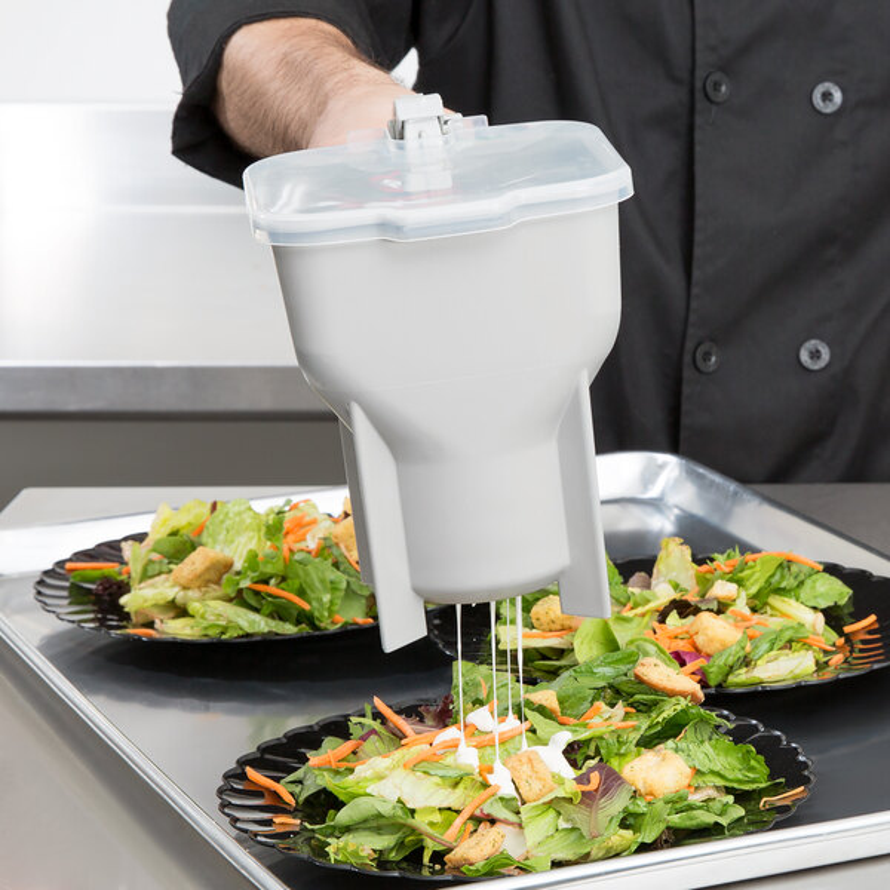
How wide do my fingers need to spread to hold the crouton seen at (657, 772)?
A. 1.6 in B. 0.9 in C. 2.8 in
B
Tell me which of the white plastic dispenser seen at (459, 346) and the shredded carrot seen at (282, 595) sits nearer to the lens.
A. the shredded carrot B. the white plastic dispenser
B
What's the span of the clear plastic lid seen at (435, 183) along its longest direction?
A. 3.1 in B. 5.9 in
B
